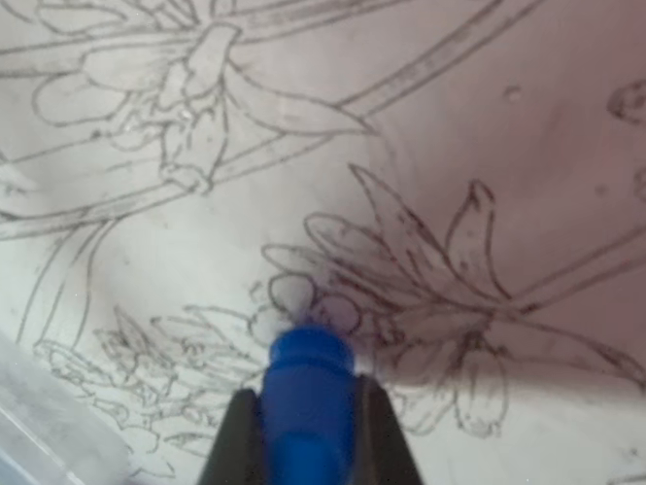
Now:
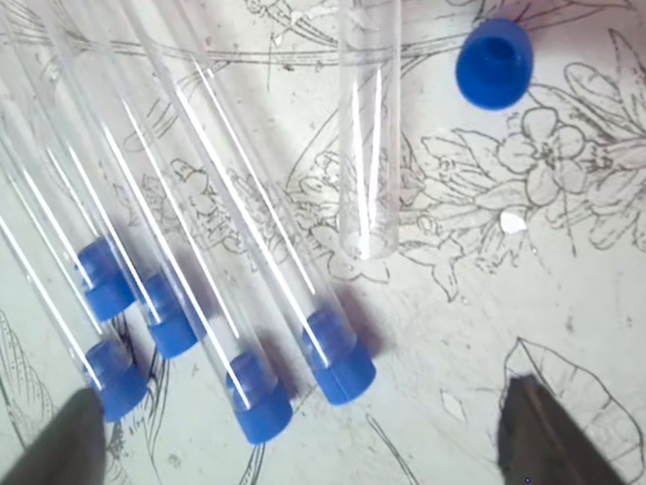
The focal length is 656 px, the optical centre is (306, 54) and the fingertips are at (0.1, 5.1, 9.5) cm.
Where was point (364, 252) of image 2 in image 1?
[135, 446]
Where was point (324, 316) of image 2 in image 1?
out of view
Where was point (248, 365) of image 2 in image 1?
out of view
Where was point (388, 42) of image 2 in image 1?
[59, 205]
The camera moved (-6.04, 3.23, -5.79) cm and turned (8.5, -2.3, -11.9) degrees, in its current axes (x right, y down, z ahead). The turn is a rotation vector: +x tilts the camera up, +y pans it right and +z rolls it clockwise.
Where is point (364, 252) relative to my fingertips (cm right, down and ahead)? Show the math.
Match in image 1: (135, 446)
Lens distortion: small
Corrected for the turn = (135, 446) rotated by (-8.5, 2.3, 11.9) degrees = (52, 538)
Shift in x = 52 − 364 = -312 px
Pixels from centre = 52 − 306 = -254 px
Depth = (focal length × move right − pixels from centre × move ahead) ÷ shift = (656 × (-6.04) − (-254) × (-5.79)) ÷ (-312) = (-3962.24 − 1470.66) ÷ (-312) = -5432.9 ÷ (-312) = 17.4 cm
Right of the camera ≈ 1.5 cm
Down from the camera ≈ 4.9 cm
From the fingertips = (right, down, depth) − fingertips = (1.5, 4.9, 17.4) − (0.1, 5.1, 9.5) = (1.4, -0.2, 7.9) cm
Between the fingers? no
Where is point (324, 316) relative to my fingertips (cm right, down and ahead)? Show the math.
Match in image 1: out of view, so can't triangulate
Estimated depth ≈ 17.7 cm
Right of the camera ≈ 0.5 cm
Down from the camera ≈ 6.6 cm
From the fingertips = (right, down, depth) − fingertips = (0.5, 6.6, 17.7) − (0.1, 5.1, 9.5) = (0.4, 1.5, 8.2) cm
Between the fingers? no
